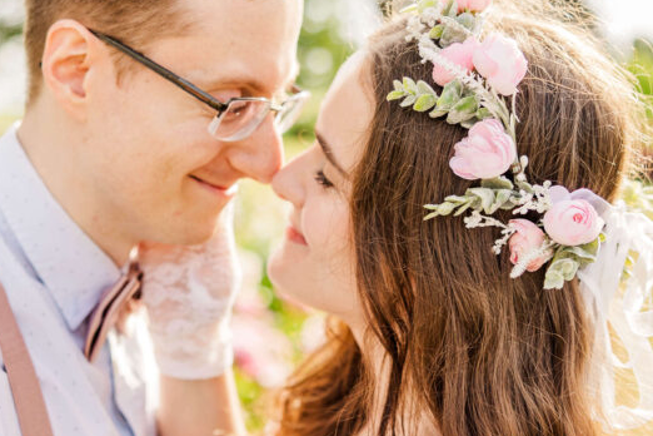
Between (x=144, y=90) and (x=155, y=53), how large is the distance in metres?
0.08

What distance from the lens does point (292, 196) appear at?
198cm

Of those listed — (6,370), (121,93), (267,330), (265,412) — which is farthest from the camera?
(267,330)

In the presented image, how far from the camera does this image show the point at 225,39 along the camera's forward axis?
202cm

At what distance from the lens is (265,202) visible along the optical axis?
223 inches

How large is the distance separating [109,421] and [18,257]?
393mm

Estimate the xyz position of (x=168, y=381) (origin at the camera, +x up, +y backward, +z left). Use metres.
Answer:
(-0.40, -2.32, 0.39)

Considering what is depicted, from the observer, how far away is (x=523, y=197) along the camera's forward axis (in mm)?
1714

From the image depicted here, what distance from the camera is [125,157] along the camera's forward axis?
202 centimetres

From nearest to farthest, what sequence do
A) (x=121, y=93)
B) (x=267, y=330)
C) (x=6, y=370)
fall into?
(x=6, y=370) < (x=121, y=93) < (x=267, y=330)

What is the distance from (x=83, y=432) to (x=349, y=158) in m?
0.77

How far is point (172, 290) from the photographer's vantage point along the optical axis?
230 centimetres

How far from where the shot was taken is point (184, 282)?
91.0 inches

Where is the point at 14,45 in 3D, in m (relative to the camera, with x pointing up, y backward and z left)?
(4.79, -26.32, 8.70)

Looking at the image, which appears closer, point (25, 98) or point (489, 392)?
point (489, 392)

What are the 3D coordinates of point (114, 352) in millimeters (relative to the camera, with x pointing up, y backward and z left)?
(-304, -2127, 480)

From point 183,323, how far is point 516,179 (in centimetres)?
93

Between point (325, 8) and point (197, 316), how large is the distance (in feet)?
55.0

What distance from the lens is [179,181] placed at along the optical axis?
2.08m

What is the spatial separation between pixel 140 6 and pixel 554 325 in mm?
1054

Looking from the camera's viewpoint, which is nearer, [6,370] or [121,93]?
[6,370]

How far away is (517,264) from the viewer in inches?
67.1

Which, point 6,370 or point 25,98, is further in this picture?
point 25,98
